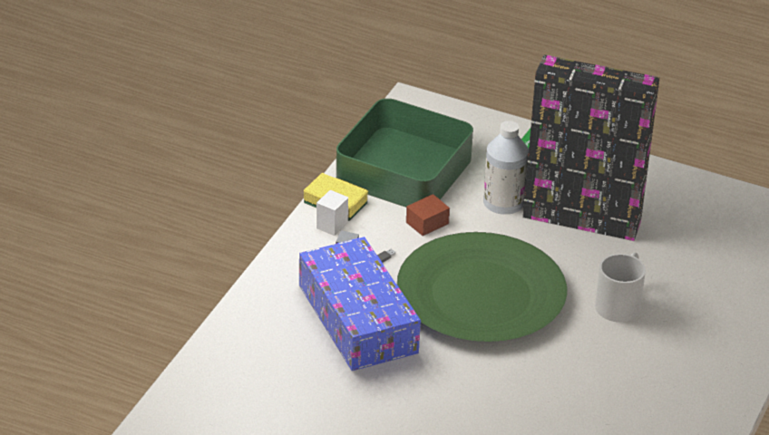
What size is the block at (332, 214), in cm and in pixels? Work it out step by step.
Physical size ≈ 7.0 cm
Opposite edges: (332, 191), (332, 235)
Apparent size = 235 - 191 = 44 px
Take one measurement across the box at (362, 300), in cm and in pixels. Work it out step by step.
Physical size ≈ 12.8 cm
Opposite edges: (323, 324), (394, 281)
Apparent size = sqrt((394 - 323)^2 + (324 - 281)^2) = 83 px
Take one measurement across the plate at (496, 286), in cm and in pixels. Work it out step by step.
Physical size ≈ 26.4 cm
Opposite edges: (398, 286), (566, 286)
Apparent size = 566 - 398 = 168 px
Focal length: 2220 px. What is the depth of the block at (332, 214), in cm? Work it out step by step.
Distance = focal length * physical size / apparent size = 2220 * 7.0 / 44 = 353.2 cm
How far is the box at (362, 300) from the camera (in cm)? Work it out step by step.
Distance = focal length * physical size / apparent size = 2220 * 12.8 / 83 = 342.4 cm
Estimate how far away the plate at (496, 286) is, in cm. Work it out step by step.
Distance = focal length * physical size / apparent size = 2220 * 26.4 / 168 = 348.9 cm
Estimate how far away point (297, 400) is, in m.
3.288
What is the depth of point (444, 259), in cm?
354.3
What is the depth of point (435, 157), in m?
3.768
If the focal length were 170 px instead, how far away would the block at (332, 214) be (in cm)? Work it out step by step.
Distance = focal length * physical size / apparent size = 170 * 7.0 / 44 = 27.0 cm
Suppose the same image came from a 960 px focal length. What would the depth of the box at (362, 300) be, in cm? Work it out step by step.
Distance = focal length * physical size / apparent size = 960 * 12.8 / 83 = 148.0 cm
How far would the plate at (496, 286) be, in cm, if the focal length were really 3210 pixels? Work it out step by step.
Distance = focal length * physical size / apparent size = 3210 * 26.4 / 168 = 504.4 cm
